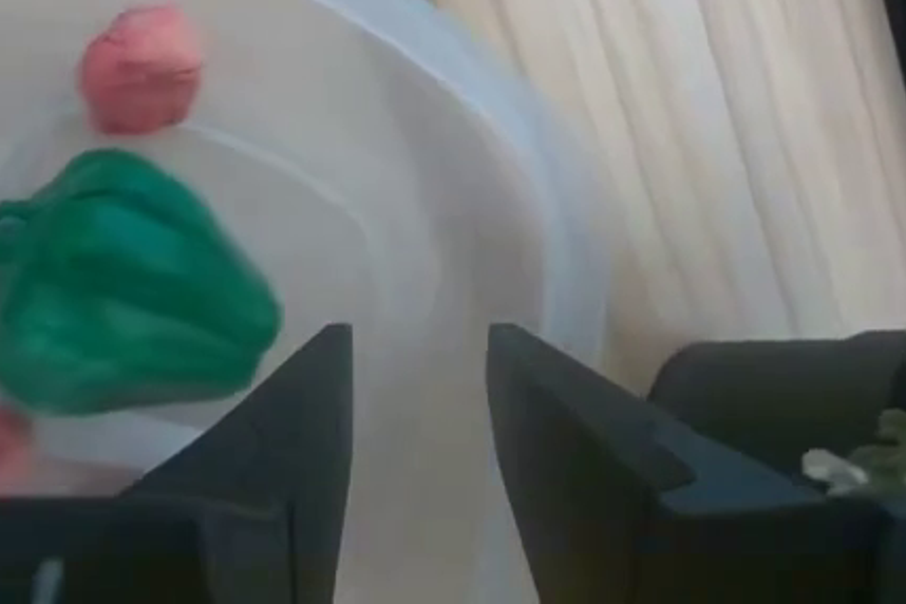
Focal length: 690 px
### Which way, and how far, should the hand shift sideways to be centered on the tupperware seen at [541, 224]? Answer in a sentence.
The lateral shift required before the jaws line up with the tupperware seen at [541, 224] is 4.6 centimeters right.

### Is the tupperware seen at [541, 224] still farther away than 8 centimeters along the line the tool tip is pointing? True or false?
True.

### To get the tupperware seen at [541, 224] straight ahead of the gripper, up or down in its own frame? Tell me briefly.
It's down.

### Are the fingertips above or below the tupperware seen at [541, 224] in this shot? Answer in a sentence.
In the shot, the fingertips are below the tupperware seen at [541, 224].

